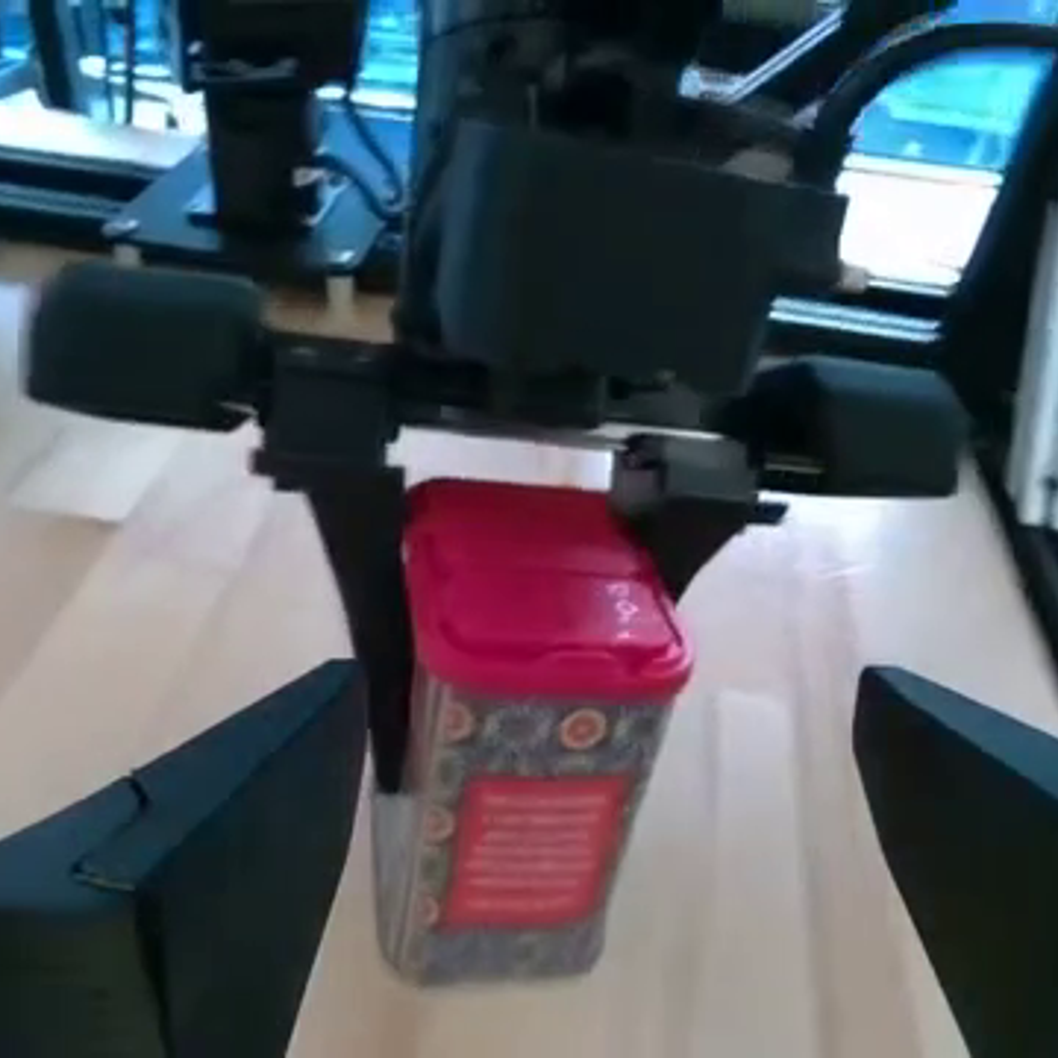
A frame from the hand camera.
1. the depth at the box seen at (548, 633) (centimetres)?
The box seen at (548, 633) is at a depth of 15.5 centimetres.
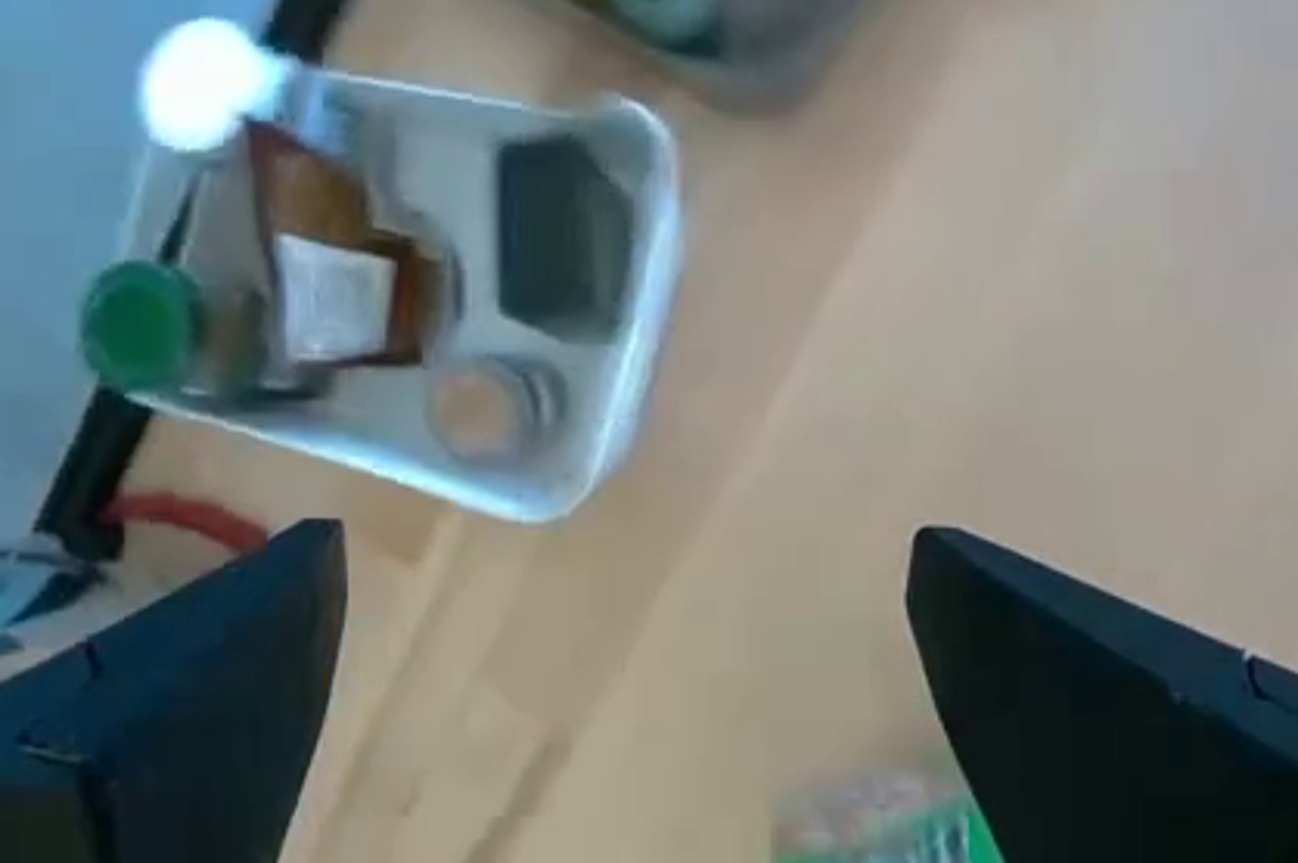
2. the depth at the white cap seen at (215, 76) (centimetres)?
The white cap seen at (215, 76) is at a depth of 32.2 centimetres.
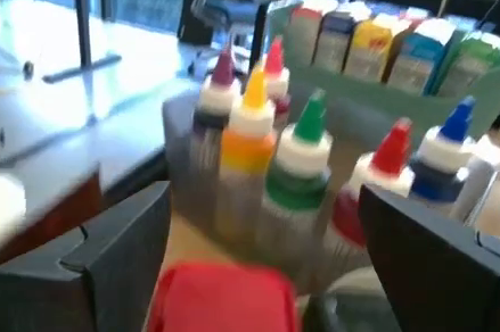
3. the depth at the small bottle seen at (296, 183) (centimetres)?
The small bottle seen at (296, 183) is at a depth of 19.5 centimetres.
